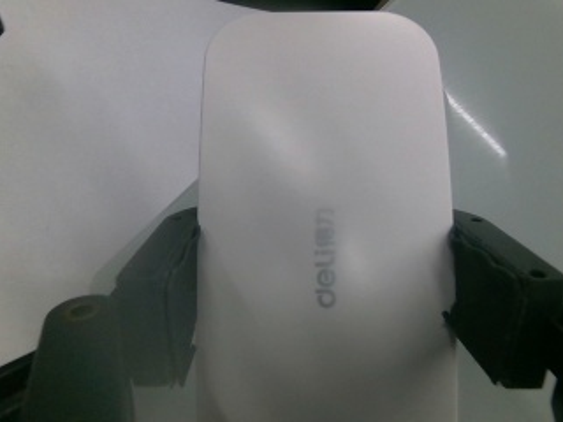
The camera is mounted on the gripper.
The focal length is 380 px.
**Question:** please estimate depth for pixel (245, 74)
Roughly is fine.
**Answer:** Around 9 centimetres.

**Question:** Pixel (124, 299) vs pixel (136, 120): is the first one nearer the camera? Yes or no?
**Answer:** Yes.

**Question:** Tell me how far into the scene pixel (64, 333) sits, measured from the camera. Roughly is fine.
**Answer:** Around 6 centimetres.

